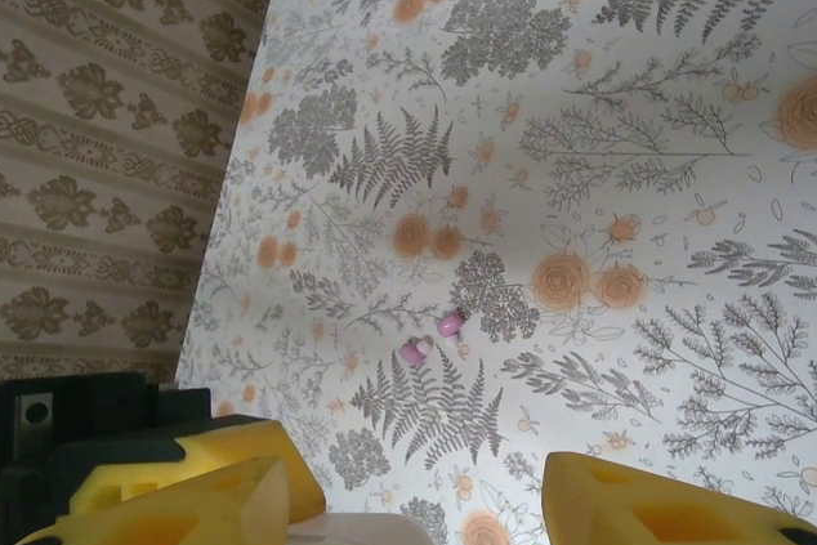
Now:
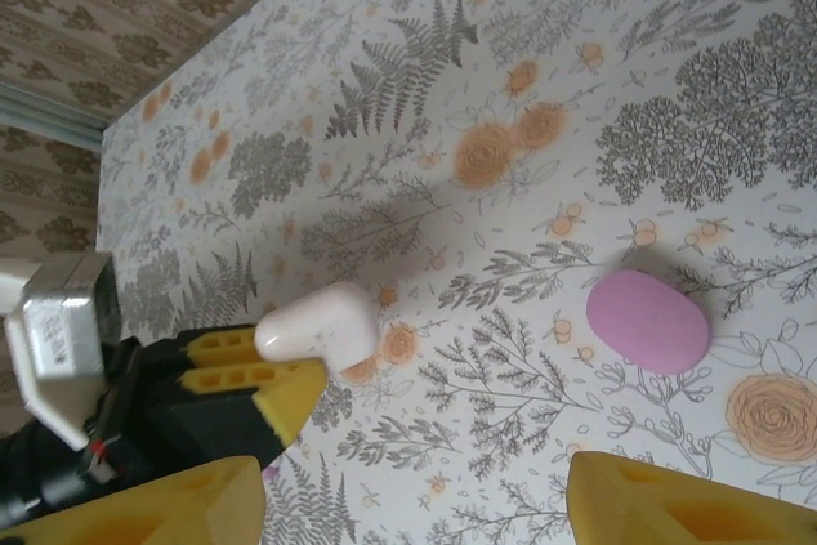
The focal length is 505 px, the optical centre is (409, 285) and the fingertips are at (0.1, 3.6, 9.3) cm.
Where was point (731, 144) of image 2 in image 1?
out of view
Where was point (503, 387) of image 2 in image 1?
[743, 378]
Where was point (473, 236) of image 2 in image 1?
[769, 202]
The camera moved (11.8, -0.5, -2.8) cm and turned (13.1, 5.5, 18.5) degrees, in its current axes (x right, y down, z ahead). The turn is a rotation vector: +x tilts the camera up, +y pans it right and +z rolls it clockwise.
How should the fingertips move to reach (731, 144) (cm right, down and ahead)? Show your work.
Same point in image 1: out of view, so can't triangulate
Depth by eye ≈ 25.0 cm
Right of the camera ≈ 16.2 cm
Down from the camera ≈ -7.1 cm
From the fingertips = (right, down, depth) - fingertips = (16.2, -7.1, 25.0) - (0.1, 3.6, 9.3) = (16.1, -10.7, 15.7) cm
Between the fingers? no
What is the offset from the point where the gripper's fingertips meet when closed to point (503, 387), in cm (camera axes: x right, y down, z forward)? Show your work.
Same point in image 1: (743, 378)
Lens distortion: small
Corrected for the turn = (743, 378) rotated by (-13.1, -5.5, -18.5) degrees = (720, 388)
Disparity in x = 720 - 503 = 217 px
Pixels from centre = 720 - 409 = 311 px
Depth = (focal length × move right - pixels from centre × move ahead) / disparity = (505 × 11.8 - 311 × (-2.8)) / 217 = (5959 - (-870.8)) / 217 = 6829.8 / 217 = 31.5 cm
Right of the camera = (x - centre x) × depth / focal length = (503 - 409) × 31.5 / 505 = 5.9 cm
Down from the camera = (y - centre y) × depth / focal length = (387 - 285) × 31.5 / 505 = 6.4 cm
From the fingertips = (right, down, depth) - fingertips = (5.9, 6.4, 31.5) - (0.1, 3.6, 9.3) = (5.8, 2.8, 22.2) cm
Between the fingers? no
